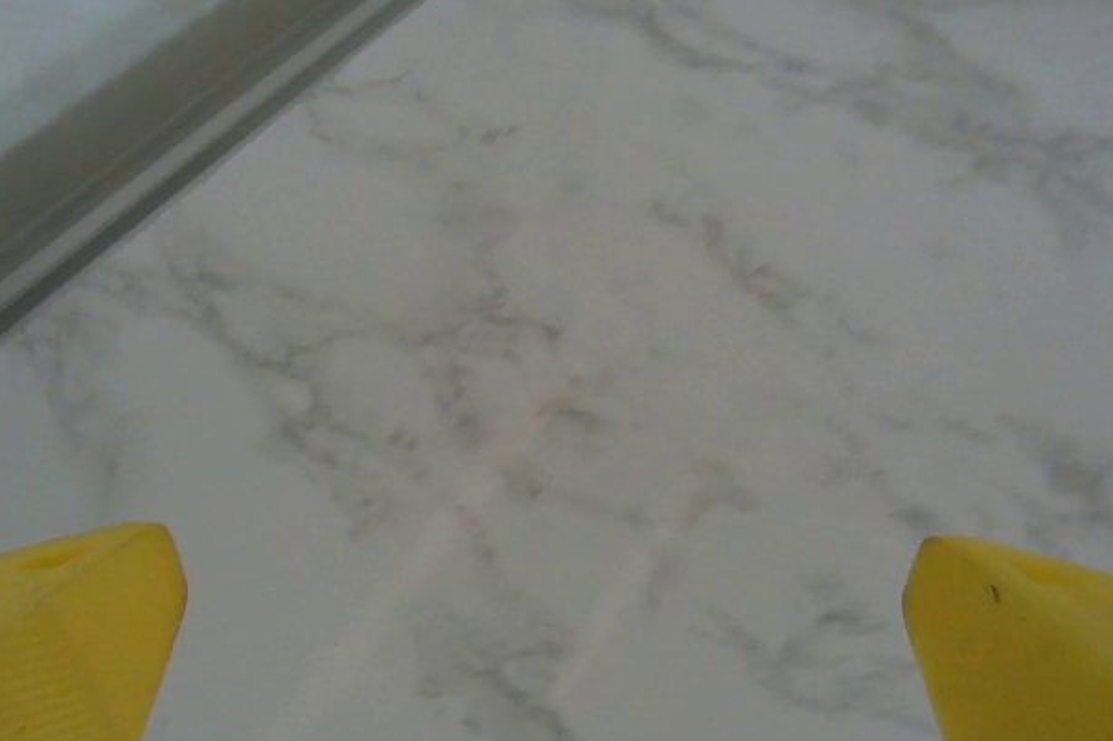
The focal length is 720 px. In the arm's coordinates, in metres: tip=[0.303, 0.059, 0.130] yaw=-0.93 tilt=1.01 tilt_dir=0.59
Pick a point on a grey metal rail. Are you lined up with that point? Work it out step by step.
Grey metal rail: at (192, 74)
Where the gripper would land if lowered straight down: (509, 655)
Error right in the image ≈ -0.146 m
Error up in the image ≈ 0.231 m
Image right, in the arm's axes = (cos(yaw), sin(yaw)) = (cos(-0.93), sin(-0.93)) = (0.598, -0.802)
Image up, in the arm's axes = (-sin(yaw), cos(yaw)) = (0.802, 0.598)
Move = error right * image right + error up * image up = -0.146 * (0.598, -0.802) + 0.231 * (0.802, 0.598) = (0.098, 0.255) m
Goal = tip + move = (0.303, 0.059) + (0.098, 0.255) = (0.401, 0.314) m
Length of the move = sqrt(0.098^2 + 0.255^2) = 0.273 m
Lined up (within 0.02 m)? 0.273 >= 0.02, so no
